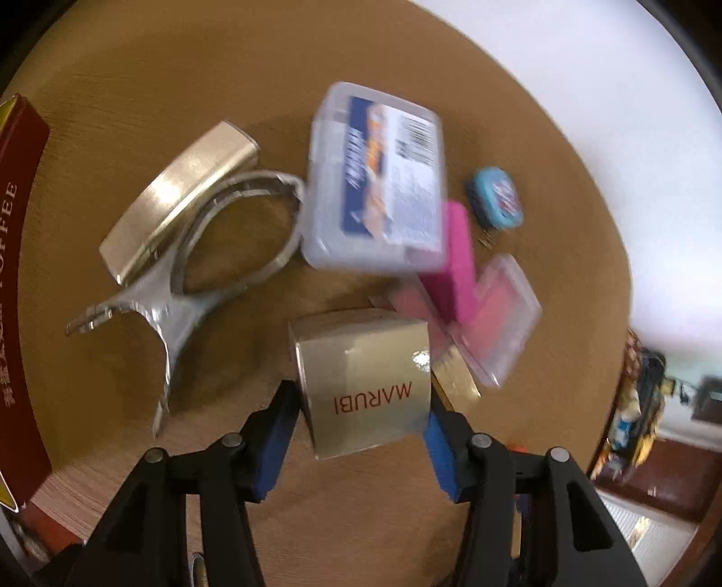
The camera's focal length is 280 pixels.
Seen from the camera, of the brushed gold bar at pixel [180, 189] and the small teal tin at pixel [497, 198] the further one is the small teal tin.
Seen from the camera, of the blue label at pixel [378, 181] and the gold block at pixel [455, 377] the further one is the gold block.
Seen from the camera, of the spot at pixel [543, 182] and the spot at pixel [410, 225] the further one is the spot at pixel [543, 182].
Seen from the camera, of the gold box at pixel [366, 389] and the spot at pixel [588, 247] the further one is the spot at pixel [588, 247].
Seen from the camera, of the spot at pixel [228, 215] and the spot at pixel [481, 132] the further one is the spot at pixel [481, 132].
The 3D distance between the spot at pixel [228, 215] and the gold block at pixel [455, 377] comes to 13.4cm.
The photo places the spot at pixel [429, 196] at a depth of 10.3cm.
